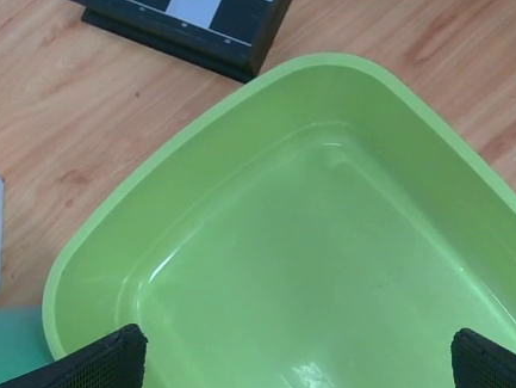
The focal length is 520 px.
| the green tub at pixel (316, 236) horizontal side vs hand | Right. |
| approach-axis distance from fingertips to the green tub at pixel (316, 236) | 18.8 cm. |
